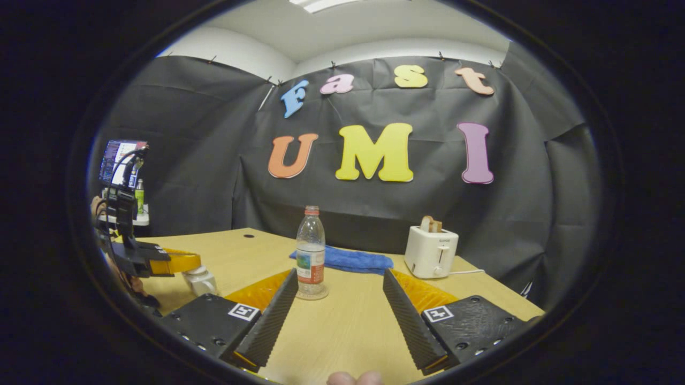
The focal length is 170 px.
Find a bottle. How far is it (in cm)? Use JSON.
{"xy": [311, 251], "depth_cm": 32.3}
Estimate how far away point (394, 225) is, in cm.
66.6
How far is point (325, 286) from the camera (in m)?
0.381
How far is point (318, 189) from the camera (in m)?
0.827
